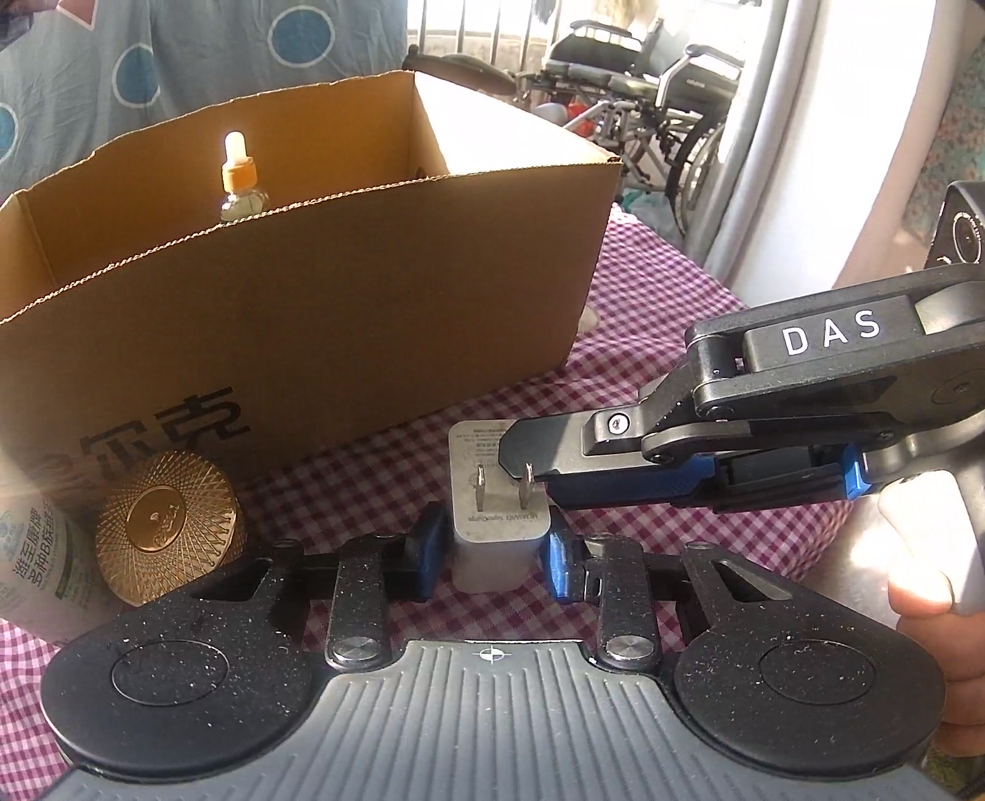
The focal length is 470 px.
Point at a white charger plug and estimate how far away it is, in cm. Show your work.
Pixel: (499, 543)
Opposite edges: (452, 507), (548, 505)
Size in the image = √((548 − 452)² + (507 − 505)²) = 96 px
True size ≈ 2.6 cm
Distance from the camera = focal length × true size / size in the image = 470 × 2.6 / 96 = 12.7 cm
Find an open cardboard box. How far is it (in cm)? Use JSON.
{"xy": [308, 321], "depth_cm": 13.4}
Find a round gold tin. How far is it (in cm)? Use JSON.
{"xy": [167, 524], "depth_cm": 11.1}
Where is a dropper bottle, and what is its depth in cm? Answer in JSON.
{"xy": [241, 185], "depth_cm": 21.7}
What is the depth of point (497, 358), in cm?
20.0
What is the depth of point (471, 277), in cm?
15.7
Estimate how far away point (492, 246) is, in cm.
15.1
